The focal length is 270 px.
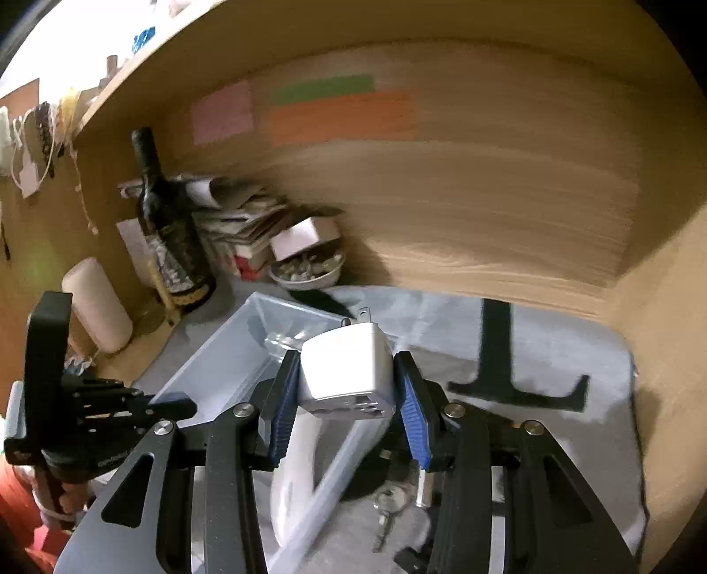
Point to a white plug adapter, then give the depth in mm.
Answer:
(349, 371), 94 mm

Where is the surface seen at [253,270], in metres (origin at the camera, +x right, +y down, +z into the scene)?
(-0.128, -0.031, 0.364)

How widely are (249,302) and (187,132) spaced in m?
0.391

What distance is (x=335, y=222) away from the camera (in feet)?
1.287

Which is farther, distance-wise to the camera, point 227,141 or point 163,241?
point 227,141

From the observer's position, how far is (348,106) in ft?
0.927

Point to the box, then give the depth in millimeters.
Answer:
[212, 362], 227 millimeters

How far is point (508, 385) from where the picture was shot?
0.228m

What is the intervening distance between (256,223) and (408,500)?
355 millimetres

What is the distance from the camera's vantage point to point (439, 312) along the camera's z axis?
0.318 metres

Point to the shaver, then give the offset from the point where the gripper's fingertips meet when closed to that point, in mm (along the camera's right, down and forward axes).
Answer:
(292, 477), offset (-40, 100, 34)

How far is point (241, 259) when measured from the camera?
356 millimetres

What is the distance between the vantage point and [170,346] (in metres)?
0.313

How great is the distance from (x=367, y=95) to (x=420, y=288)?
28.1cm

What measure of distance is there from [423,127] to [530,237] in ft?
0.628

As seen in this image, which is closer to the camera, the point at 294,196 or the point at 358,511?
the point at 358,511

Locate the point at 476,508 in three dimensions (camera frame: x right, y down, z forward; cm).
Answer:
(2.7, 4.5, 3.8)

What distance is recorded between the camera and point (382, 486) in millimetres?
173

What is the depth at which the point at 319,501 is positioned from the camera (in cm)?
11.7

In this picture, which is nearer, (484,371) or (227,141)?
(484,371)
